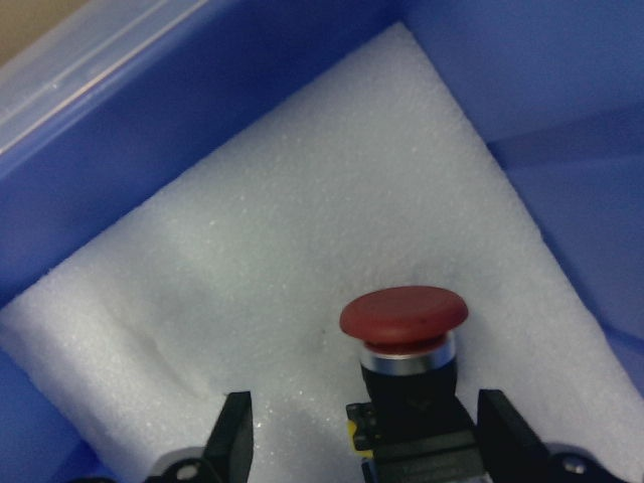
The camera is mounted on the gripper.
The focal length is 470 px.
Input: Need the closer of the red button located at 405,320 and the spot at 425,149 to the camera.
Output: The red button located at 405,320.
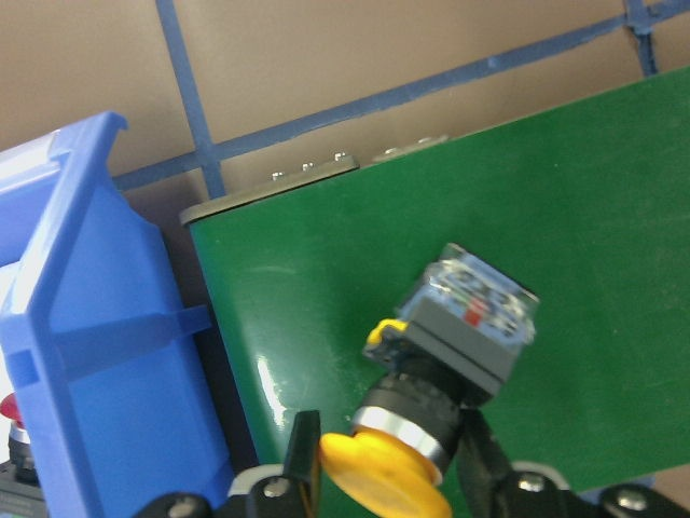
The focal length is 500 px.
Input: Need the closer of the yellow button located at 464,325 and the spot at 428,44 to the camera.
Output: The yellow button located at 464,325.
